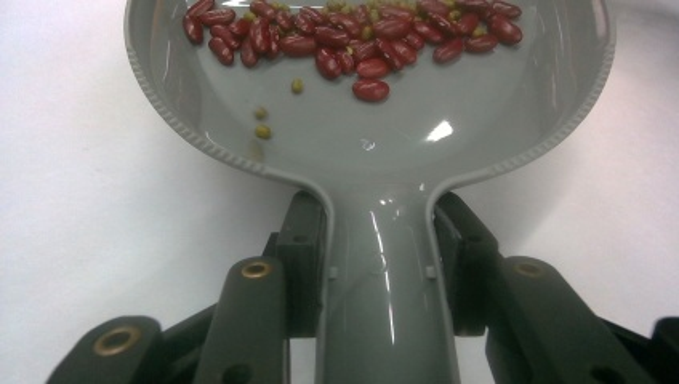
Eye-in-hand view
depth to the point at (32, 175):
6.3 in.
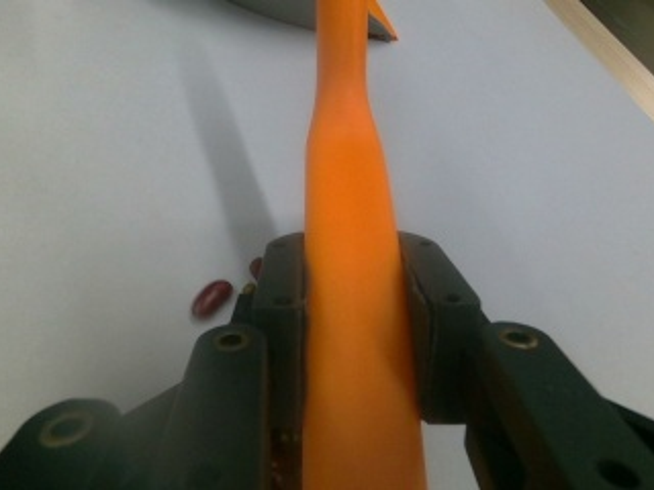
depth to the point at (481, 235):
8.2 in.
